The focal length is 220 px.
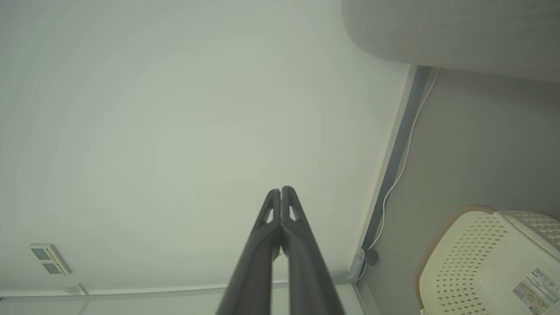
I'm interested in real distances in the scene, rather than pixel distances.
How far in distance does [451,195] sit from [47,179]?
1148 mm

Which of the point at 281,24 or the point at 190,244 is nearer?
the point at 281,24

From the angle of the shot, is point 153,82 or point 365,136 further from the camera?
point 365,136

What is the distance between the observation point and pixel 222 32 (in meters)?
0.52

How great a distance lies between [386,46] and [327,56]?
303mm

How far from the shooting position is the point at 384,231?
34.21 inches

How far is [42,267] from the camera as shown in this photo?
781mm

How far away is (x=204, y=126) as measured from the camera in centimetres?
62.8

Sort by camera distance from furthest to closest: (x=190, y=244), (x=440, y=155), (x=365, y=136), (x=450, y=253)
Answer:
(x=190, y=244)
(x=365, y=136)
(x=440, y=155)
(x=450, y=253)

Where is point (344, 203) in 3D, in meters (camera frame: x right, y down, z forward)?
(0.256, 0.117, 0.848)

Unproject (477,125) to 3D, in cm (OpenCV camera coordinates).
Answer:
(46.3, -11.0, 48.6)

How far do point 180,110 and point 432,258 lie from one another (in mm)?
709

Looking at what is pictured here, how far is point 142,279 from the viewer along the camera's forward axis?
0.89m

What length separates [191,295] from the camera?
0.94 meters

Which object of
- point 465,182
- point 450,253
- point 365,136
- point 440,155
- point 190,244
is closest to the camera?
point 450,253

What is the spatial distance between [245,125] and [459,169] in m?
0.58

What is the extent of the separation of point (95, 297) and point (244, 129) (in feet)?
3.19

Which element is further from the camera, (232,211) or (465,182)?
(232,211)

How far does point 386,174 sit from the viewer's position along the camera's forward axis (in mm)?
789

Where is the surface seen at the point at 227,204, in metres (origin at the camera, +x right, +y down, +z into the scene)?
(-0.184, 0.112, 0.780)

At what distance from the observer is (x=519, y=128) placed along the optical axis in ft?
1.30

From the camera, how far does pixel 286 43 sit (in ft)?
1.81

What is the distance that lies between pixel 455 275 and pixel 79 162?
1.02 meters
